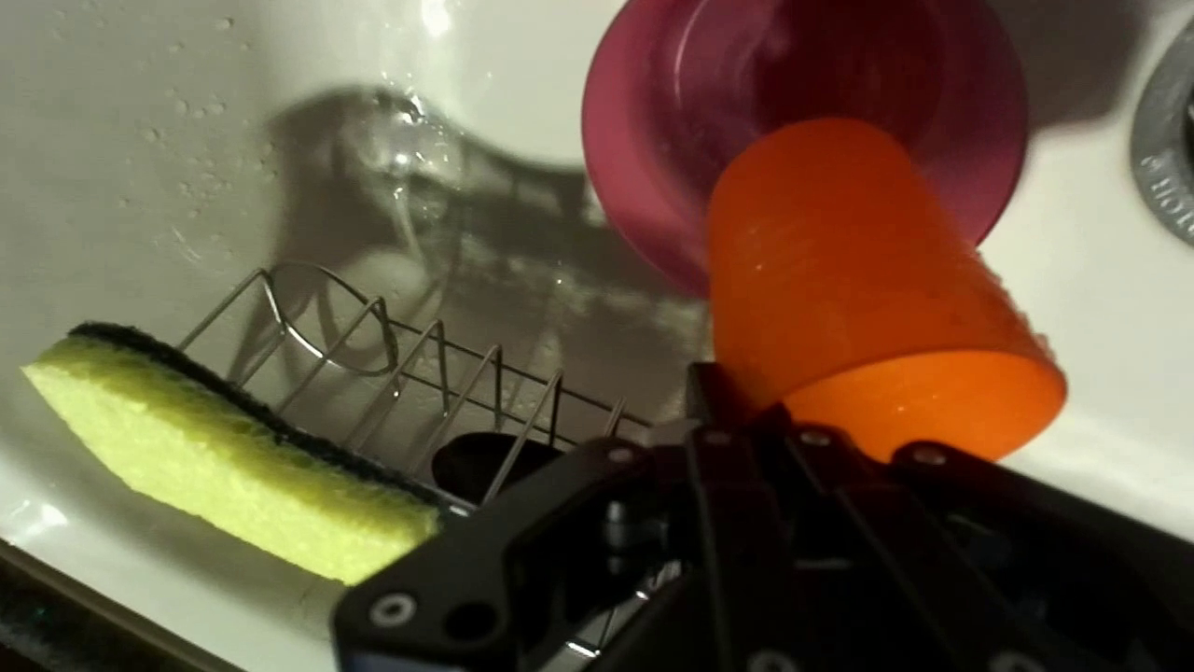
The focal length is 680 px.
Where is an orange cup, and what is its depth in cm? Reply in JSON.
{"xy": [872, 332], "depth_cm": 13.4}
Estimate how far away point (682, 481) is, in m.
0.121
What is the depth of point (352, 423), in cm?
27.8
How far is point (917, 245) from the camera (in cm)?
14.8
